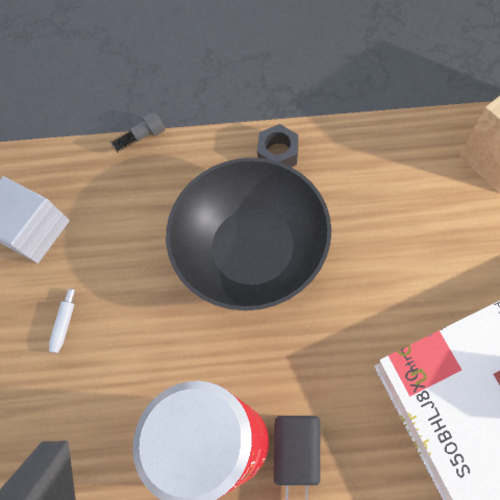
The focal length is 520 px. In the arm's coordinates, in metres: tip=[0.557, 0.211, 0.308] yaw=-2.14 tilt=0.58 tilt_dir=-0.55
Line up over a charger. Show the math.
Charger: at (297, 451)
Spot straight below the gripper: (300, 455)
Error right in the image: about -0.002 m
Error up in the image: about 0.003 m
Image right, in the arm's axes = (cos(yaw), sin(yaw)) = (cos(-2.14), sin(-2.14)) = (-0.539, -0.842)
Image up, in the arm's axes = (-sin(yaw), cos(yaw)) = (0.842, -0.539)
Move = error right * image right + error up * image up = -0.002 * (-0.539, -0.842) + 0.003 * (0.842, -0.539) = (0.004, 0.000) m
Goal = tip + move = (0.557, 0.211) + (0.004, 0.000) = (0.561, 0.211) m
Distance to move = sqrt(0.004^2 + 0.000^2) = 0.004 m
Lined up already (within 0.02 m)? 0.004 < 0.02, so yes
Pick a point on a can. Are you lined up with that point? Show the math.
Can: at (198, 443)
Spot straight below the gripper: (300, 455)
Error right in the image: about -0.044 m
Error up in the image: about 0.009 m
Image right, in the arm's axes = (cos(yaw), sin(yaw)) = (cos(-2.14), sin(-2.14)) = (-0.539, -0.842)
Image up, in the arm's axes = (-sin(yaw), cos(yaw)) = (0.842, -0.539)
Move = error right * image right + error up * image up = -0.044 * (-0.539, -0.842) + 0.009 * (0.842, -0.539) = (0.031, 0.032) m
Goal = tip + move = (0.557, 0.211) + (0.031, 0.032) = (0.588, 0.243) m
Distance to move = sqrt(0.031^2 + 0.032^2) = 0.045 m
Lined up (within 0.02 m)? 0.045 >= 0.02, so no
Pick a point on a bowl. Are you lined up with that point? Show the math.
Bowl: at (248, 233)
Spot straight below the gripper: (300, 455)
Error right in the image: about -0.035 m
Error up in the image: about 0.162 m
Image right, in the arm's axes = (cos(yaw), sin(yaw)) = (cos(-2.14), sin(-2.14)) = (-0.539, -0.842)
Image up, in the arm's axes = (-sin(yaw), cos(yaw)) = (0.842, -0.539)
Move = error right * image right + error up * image up = -0.035 * (-0.539, -0.842) + 0.162 * (0.842, -0.539) = (0.155, -0.058) m
Goal = tip + move = (0.557, 0.211) + (0.155, -0.058) = (0.712, 0.153) m
Distance to move = sqrt(0.155^2 + (-0.058)^2) = 0.165 m
Lined up (within 0.02 m)? 0.165 >= 0.02, so no
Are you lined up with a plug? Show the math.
Plug: at (61, 322)
Spot straight below the gripper: (300, 455)
Error right in the image: about -0.169 m
Error up in the image: about 0.096 m
Image right, in the arm's axes = (cos(yaw), sin(yaw)) = (cos(-2.14), sin(-2.14)) = (-0.539, -0.842)
Image up, in the arm's axes = (-sin(yaw), cos(yaw)) = (0.842, -0.539)
Move = error right * image right + error up * image up = -0.169 * (-0.539, -0.842) + 0.096 * (0.842, -0.539) = (0.172, 0.091) m
Goal = tip + move = (0.557, 0.211) + (0.172, 0.091) = (0.729, 0.302) m
Distance to move = sqrt(0.172^2 + 0.091^2) = 0.195 m
Lined up (within 0.02 m)? 0.195 >= 0.02, so no
